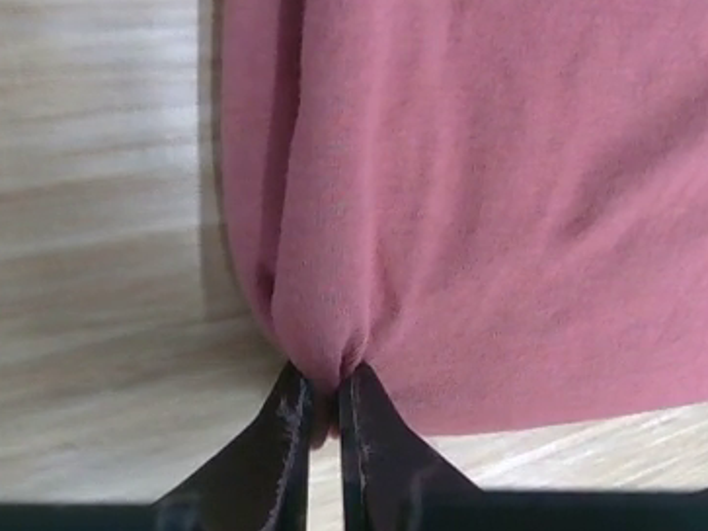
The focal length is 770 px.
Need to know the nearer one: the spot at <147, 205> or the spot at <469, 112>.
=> The spot at <147, 205>
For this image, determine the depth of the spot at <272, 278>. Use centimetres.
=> 14.0 cm
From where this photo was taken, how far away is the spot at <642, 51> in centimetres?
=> 16.8 cm
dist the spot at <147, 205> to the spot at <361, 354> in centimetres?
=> 5.1 cm
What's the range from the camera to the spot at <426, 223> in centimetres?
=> 15.3 cm
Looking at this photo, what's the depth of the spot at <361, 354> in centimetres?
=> 15.0 cm
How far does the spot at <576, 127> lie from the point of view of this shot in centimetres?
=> 16.5 cm
